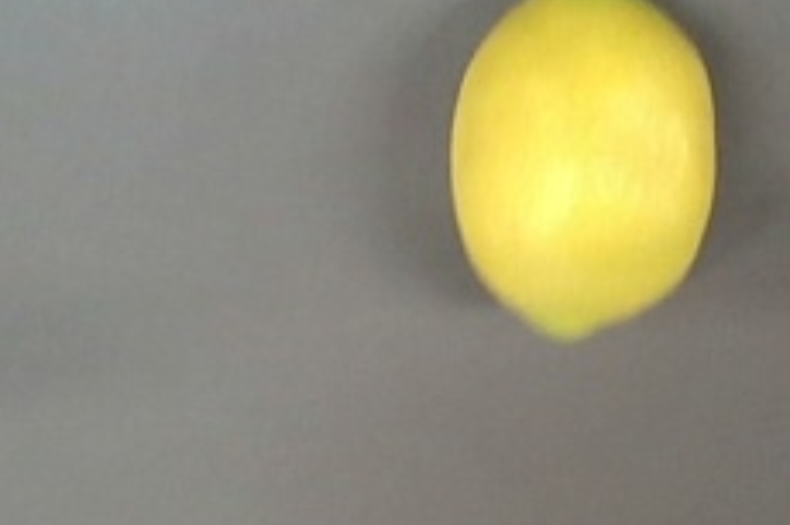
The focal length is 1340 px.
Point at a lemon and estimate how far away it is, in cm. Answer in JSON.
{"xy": [582, 128], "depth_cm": 30.2}
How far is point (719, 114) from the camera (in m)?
0.360
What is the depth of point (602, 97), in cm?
30.2
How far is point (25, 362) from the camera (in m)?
0.377
